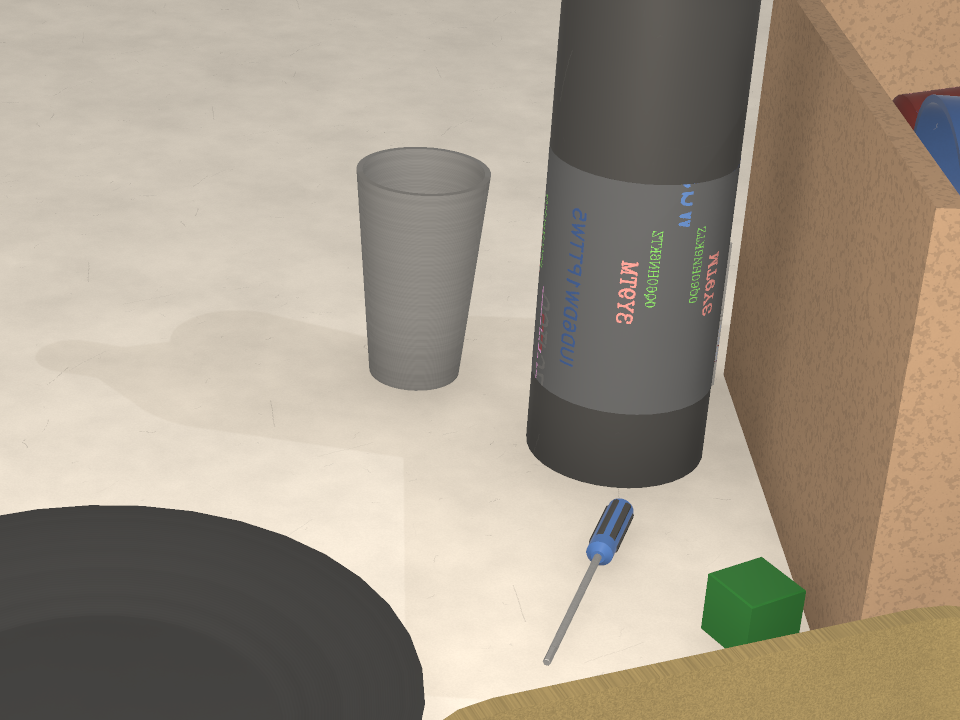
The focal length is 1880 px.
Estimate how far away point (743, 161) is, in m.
1.304
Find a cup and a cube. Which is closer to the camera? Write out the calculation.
Cup: pixel (419, 260), depth ≈ 93.1 cm
Cube: pixel (751, 604), depth ≈ 76.2 cm
Comparison: 76.2 < 93.1
Closer to the camera: cube
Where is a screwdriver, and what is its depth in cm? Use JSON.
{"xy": [598, 555], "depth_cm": 82.7}
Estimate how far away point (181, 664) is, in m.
0.745
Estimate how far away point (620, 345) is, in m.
0.862
